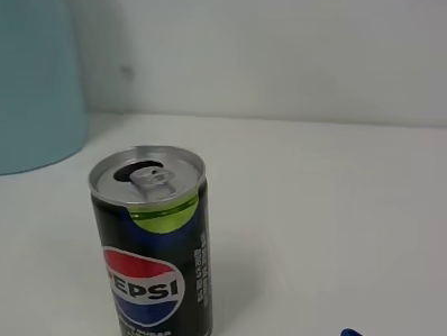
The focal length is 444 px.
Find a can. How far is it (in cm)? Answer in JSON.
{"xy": [152, 253], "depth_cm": 19.2}
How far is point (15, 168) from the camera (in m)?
0.42
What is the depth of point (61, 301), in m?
0.28
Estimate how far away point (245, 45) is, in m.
0.45
